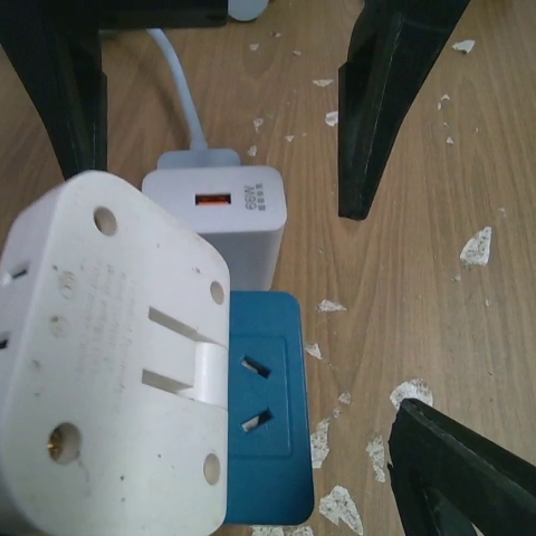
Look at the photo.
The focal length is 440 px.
The lateral and vertical move bringing the gripper in line with the white plug is 0.7 inches to the left and 1.1 inches up.
Relative to my fingers, the blue cube socket is on my right.
The gripper's remaining advance to be level with the blue cube socket is 0.4 inches.
